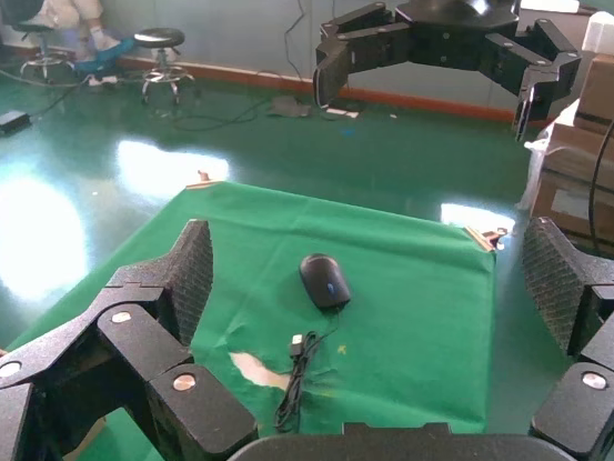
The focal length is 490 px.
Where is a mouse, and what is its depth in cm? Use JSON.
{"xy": [319, 269], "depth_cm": 72.0}
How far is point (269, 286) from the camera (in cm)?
73.9
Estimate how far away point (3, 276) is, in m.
2.068
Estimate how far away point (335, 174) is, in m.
2.821
